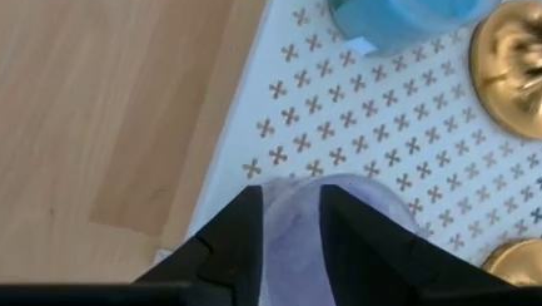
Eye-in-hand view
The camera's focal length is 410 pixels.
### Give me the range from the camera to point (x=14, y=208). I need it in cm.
24.3 centimetres

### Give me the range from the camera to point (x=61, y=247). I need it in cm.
25.0 centimetres

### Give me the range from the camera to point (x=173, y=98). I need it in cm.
27.9 centimetres

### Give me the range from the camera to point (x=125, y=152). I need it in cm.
26.6 centimetres

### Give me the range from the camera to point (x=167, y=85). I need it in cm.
27.8 centimetres

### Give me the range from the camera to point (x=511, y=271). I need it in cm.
17.6 centimetres

